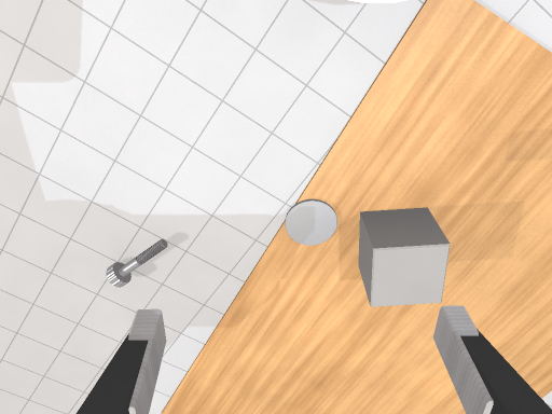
What distance separates the spot at pixel <105, 152> from the camera in cm?
Around 20 centimeters.
Would the bolt at <125, 271> be farther from the viewpoint than the block at <402, 257>?
Yep.
does the spot at pixel <127, 258> exceed 53 centimeters in distance from the camera
Nope.
Camera distance of the spot at pixel <87, 5> in cm?
Around 17 centimeters.
Tell me the distance between the camera and the coin at <311, 222>. Use cm.
Around 22 centimeters.
How far does the camera sit from the spot at pixel <263, 290> in cm?
Around 24 centimeters.
What depth does the camera see the spot at pixel <376, 104> at in cm?
Around 19 centimeters.
Tell me the distance from the viewpoint to the spot at pixel <504, 223>. Use cm.
Around 22 centimeters.
